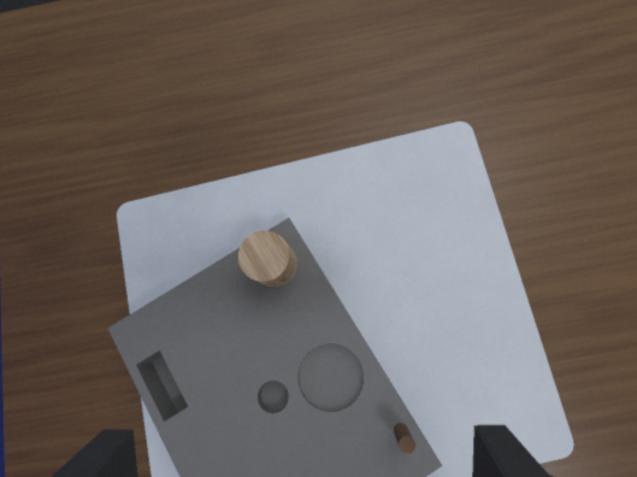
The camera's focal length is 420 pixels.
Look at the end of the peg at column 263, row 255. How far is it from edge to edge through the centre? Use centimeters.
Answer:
3.2 centimetres.
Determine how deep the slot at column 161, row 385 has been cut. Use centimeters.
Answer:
2.3 centimetres.
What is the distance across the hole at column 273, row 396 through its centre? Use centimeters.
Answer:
2.1 centimetres.
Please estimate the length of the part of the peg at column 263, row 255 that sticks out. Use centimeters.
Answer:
3.5 centimetres.
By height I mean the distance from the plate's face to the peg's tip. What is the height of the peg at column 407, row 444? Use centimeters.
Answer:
3.4 centimetres.
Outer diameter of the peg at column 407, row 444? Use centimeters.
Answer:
0.9 centimetres.
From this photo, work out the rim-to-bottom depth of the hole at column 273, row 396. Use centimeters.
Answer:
1.2 centimetres.
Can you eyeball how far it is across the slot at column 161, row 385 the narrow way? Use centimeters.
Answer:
1.9 centimetres.
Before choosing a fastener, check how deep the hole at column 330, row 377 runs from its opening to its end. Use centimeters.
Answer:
0.5 centimetres.
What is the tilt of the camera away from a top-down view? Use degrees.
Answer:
13°.
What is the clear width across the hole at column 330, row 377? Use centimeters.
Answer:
4.4 centimetres.
